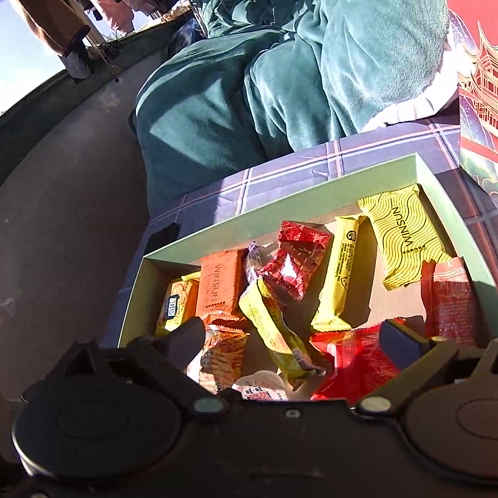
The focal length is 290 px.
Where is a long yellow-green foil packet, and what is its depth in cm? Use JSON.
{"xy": [289, 353], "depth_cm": 22.8}
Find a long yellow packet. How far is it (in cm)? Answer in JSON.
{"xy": [333, 293], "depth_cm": 25.1}
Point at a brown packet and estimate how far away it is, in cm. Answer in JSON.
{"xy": [221, 286], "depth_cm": 31.7}
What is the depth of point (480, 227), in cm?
24.9
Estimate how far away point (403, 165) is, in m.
0.276
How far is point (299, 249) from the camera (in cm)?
30.0
